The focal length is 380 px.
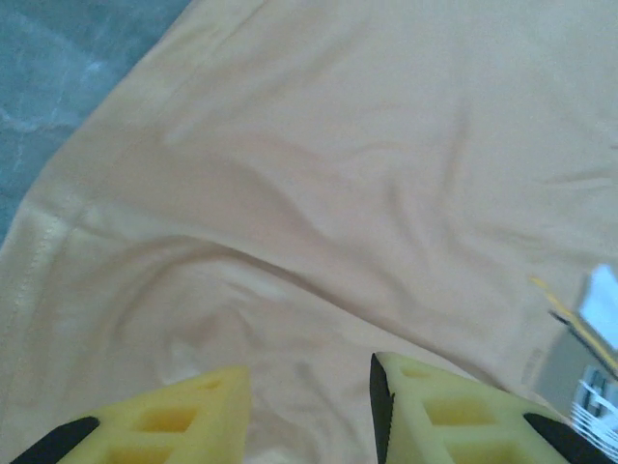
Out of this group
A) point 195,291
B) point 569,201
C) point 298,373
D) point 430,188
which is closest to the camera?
point 195,291

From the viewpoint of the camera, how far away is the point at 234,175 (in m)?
0.16

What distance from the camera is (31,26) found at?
12.7 cm

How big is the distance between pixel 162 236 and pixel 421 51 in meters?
0.16

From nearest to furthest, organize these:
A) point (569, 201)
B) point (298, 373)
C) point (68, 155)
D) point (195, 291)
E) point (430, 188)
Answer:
point (68, 155) → point (195, 291) → point (298, 373) → point (430, 188) → point (569, 201)

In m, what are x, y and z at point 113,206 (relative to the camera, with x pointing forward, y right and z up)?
(0.140, -0.071, 0.010)

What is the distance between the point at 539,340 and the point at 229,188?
22.5 centimetres

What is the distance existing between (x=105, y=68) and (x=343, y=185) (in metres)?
0.11

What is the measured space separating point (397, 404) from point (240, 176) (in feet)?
0.38

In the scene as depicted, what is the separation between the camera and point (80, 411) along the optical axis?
0.14m

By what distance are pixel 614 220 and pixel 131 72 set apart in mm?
328

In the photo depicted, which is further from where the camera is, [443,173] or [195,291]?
[443,173]

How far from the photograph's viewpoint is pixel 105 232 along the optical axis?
0.14 meters

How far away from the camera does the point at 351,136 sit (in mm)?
181

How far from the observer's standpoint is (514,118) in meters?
0.23

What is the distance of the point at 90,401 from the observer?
0.14 m

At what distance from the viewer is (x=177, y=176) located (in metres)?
0.15

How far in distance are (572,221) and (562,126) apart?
6.5cm

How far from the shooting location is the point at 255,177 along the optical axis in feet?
0.53

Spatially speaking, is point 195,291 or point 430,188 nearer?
point 195,291

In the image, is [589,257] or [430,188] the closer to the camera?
[430,188]

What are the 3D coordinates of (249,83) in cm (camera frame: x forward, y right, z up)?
(15.9, -2.3, 6.3)

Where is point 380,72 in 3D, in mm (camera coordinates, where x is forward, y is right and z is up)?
(186, 38, 79)
